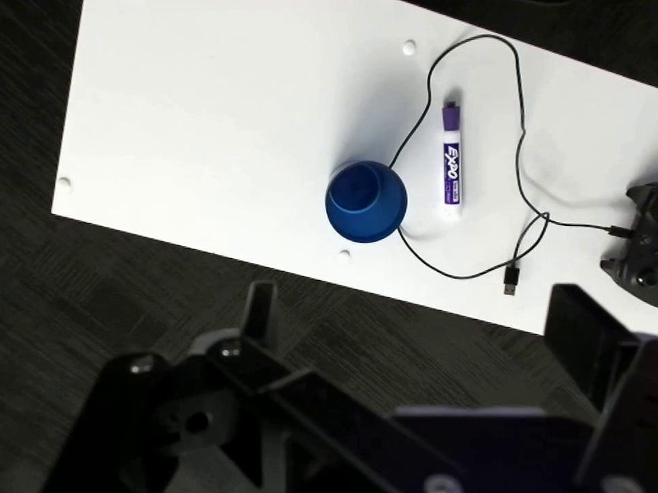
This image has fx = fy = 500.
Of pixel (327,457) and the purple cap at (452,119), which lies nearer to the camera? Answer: pixel (327,457)
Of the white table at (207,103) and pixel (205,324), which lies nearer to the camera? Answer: the white table at (207,103)
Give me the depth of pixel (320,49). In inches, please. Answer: 19.7 inches
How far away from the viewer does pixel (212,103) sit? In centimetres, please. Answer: 50.5 centimetres
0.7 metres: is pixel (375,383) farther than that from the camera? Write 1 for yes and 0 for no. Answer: 1
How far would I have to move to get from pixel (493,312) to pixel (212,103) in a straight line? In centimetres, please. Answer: 38.9 centimetres
